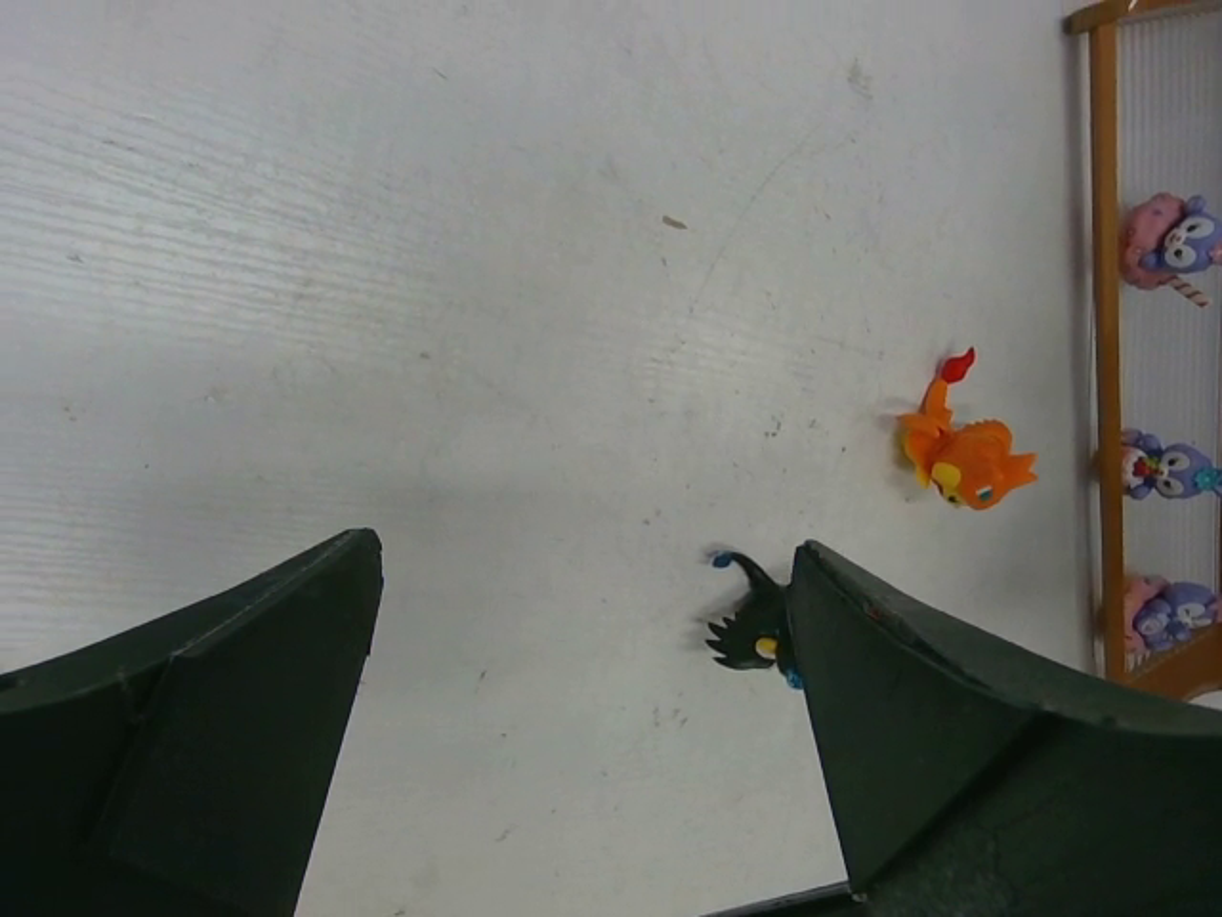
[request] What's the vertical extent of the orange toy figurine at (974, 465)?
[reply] roughly 6.2 cm
